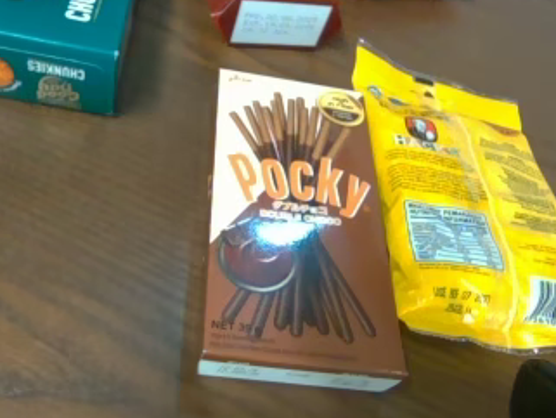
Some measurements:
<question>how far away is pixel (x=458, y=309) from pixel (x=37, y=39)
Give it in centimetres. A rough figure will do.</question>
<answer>21 centimetres</answer>
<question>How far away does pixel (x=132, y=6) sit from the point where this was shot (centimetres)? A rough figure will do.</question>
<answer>27 centimetres</answer>
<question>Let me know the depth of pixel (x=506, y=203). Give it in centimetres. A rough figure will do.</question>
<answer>28 centimetres</answer>
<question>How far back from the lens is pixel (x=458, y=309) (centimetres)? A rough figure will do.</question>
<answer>23 centimetres</answer>
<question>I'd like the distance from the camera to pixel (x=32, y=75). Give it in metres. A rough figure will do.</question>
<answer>0.24 metres</answer>
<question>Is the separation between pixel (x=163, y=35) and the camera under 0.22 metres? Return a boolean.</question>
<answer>false</answer>
